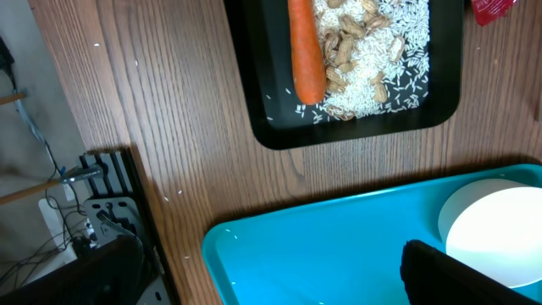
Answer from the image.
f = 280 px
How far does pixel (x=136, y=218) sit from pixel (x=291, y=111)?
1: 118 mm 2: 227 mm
2
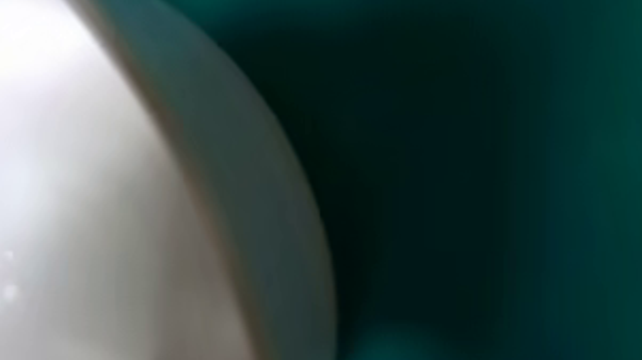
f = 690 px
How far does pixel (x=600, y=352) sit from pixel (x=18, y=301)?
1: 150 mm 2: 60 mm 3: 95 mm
3
